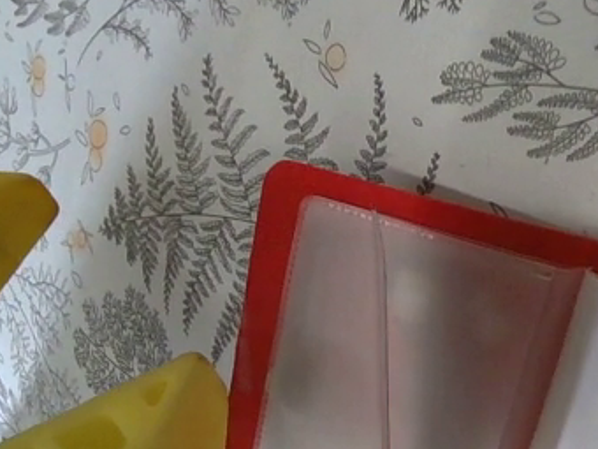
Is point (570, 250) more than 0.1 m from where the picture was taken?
yes
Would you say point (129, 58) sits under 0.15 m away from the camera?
no
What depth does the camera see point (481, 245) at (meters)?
0.148
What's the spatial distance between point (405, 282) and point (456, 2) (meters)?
0.067
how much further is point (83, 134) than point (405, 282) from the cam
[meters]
0.126
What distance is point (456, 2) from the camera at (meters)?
0.161
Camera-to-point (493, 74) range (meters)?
0.154
